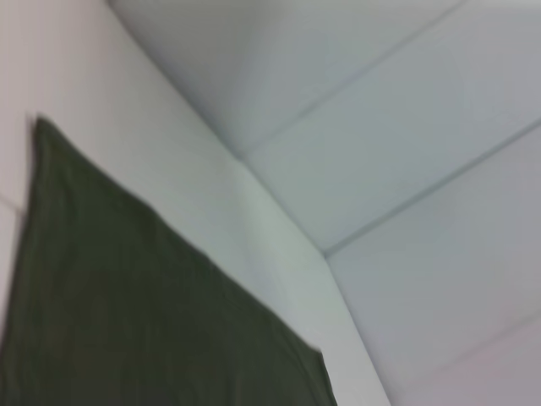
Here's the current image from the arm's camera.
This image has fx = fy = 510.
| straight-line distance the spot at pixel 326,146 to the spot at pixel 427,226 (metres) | 0.32 |
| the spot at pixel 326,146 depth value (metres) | 1.09 |
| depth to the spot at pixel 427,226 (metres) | 1.20 |
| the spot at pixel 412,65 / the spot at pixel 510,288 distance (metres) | 0.48 |
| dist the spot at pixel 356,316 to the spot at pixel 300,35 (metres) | 0.63 |
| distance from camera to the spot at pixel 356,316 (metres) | 1.17 |
